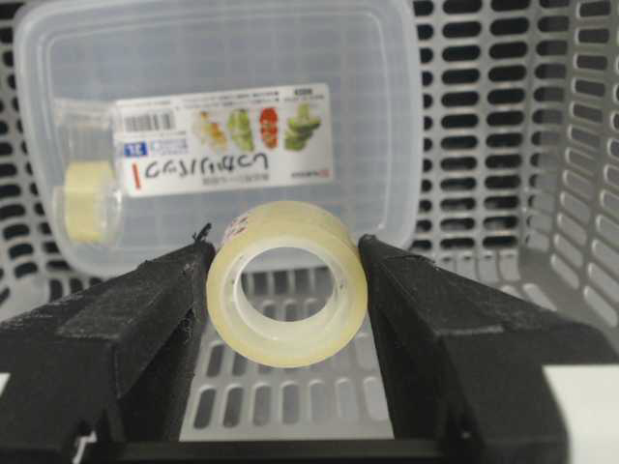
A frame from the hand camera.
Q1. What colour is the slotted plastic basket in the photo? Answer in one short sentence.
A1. The slotted basket is grey.

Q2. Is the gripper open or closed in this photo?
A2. Closed around an object

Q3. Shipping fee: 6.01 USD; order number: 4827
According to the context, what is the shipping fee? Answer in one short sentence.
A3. The shipping fee is 6.01 USD.

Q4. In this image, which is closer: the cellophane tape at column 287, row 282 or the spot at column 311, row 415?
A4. The spot at column 311, row 415

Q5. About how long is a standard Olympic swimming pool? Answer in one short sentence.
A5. An Olympic swimming pool is 50 metres long.

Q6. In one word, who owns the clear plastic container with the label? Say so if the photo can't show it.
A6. Unknown

